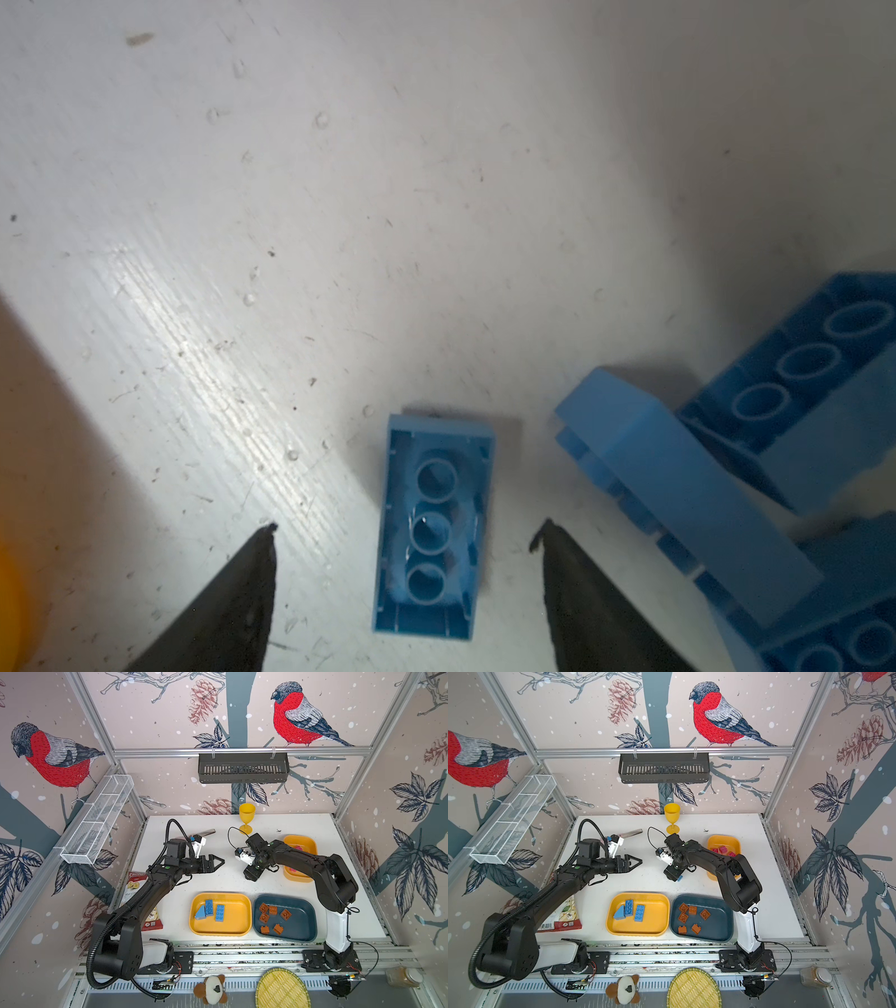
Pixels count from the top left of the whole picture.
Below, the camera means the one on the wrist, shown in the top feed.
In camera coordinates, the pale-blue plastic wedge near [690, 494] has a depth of 10 centimetres.
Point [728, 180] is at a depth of 12 centimetres.
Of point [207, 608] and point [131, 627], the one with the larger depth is point [131, 627].
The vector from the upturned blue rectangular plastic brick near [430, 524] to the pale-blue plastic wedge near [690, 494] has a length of 7 centimetres.
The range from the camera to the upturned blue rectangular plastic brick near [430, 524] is 12 centimetres.
